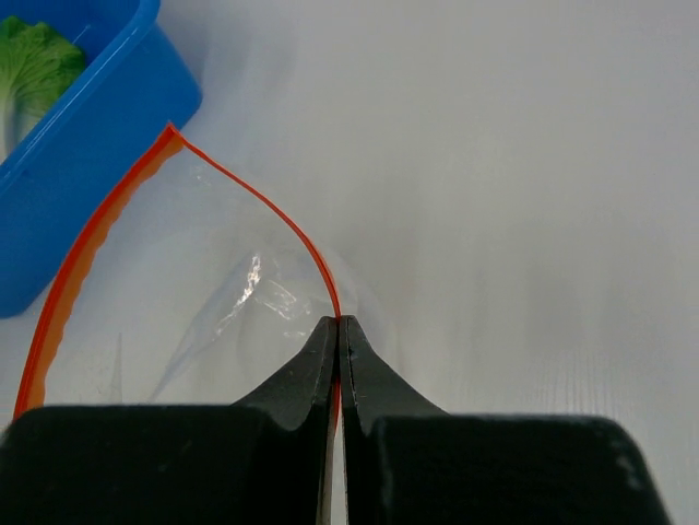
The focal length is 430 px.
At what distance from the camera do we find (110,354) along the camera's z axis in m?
0.425

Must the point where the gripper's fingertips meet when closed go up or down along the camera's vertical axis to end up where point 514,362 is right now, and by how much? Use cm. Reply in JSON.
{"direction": "down", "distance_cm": 5.1}

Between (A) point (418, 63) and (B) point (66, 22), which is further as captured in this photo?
(B) point (66, 22)

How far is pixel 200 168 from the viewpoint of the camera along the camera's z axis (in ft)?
1.493

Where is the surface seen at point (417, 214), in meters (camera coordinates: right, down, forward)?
(0.059, -0.044, 0.370)

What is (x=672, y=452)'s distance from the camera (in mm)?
276

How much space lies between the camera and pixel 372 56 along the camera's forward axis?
1.417 feet

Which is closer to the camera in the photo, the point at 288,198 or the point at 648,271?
the point at 648,271

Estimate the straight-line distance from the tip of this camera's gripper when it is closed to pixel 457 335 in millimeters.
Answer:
207

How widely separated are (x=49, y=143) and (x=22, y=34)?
194 mm

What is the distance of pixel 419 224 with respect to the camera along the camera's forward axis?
1.205 feet

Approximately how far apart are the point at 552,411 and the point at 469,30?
349 mm

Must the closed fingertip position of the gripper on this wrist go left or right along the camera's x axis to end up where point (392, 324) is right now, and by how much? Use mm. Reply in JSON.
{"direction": "right", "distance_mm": 39}

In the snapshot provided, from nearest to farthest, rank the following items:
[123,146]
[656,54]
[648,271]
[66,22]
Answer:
[648,271], [656,54], [123,146], [66,22]

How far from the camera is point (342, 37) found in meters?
0.450

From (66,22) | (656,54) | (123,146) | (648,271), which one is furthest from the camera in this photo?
(66,22)

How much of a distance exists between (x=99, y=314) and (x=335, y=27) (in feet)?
1.290

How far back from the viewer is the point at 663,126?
334mm

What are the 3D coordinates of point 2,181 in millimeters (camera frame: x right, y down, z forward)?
(-283, -69, 345)

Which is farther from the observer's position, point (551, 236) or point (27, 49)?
point (27, 49)

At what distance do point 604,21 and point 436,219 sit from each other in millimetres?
232

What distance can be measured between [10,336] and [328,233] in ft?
1.217

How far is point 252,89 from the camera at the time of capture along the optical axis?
46.3 centimetres

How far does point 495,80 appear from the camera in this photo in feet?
1.267

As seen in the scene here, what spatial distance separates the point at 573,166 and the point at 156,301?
0.403 m

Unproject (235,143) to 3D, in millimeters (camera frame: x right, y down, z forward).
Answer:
(-120, -128, 449)

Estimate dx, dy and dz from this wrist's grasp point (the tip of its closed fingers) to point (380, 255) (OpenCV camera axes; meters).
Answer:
(0.031, -0.029, 0.220)
